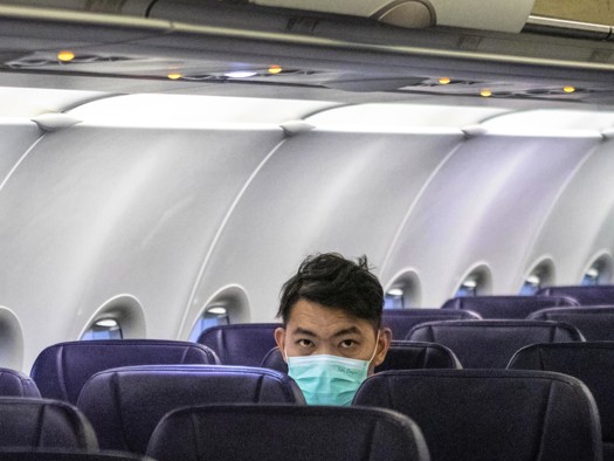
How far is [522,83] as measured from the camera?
8.42 metres

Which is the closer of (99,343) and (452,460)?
(452,460)

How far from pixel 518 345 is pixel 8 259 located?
320cm

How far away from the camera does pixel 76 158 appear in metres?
8.39

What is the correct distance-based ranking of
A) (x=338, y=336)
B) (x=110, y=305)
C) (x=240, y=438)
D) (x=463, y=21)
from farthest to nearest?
1. (x=110, y=305)
2. (x=463, y=21)
3. (x=338, y=336)
4. (x=240, y=438)

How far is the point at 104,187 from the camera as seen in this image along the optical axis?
8833 millimetres

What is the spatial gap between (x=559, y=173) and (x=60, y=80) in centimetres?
920

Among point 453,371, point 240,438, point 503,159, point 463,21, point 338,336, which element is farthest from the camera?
point 503,159

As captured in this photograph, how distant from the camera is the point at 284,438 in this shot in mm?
3344

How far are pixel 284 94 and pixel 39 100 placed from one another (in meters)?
1.25

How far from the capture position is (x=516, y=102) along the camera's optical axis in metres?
10.2

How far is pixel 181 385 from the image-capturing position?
4369 millimetres

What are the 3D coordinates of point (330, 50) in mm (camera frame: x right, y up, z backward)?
(90, 694, -6089)

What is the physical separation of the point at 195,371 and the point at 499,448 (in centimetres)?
91

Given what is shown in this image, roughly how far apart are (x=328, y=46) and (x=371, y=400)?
82.7 inches

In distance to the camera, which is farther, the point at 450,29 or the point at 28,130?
the point at 28,130

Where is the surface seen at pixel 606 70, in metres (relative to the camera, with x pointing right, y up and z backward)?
(1.61, 0.86, -8.55)

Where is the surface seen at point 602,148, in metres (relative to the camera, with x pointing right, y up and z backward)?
(2.87, 0.80, -15.37)

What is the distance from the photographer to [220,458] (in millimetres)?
3383

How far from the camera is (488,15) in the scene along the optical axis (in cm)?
622

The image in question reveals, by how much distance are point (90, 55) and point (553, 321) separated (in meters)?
2.12

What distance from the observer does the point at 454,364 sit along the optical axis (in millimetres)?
5409

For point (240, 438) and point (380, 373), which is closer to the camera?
point (240, 438)
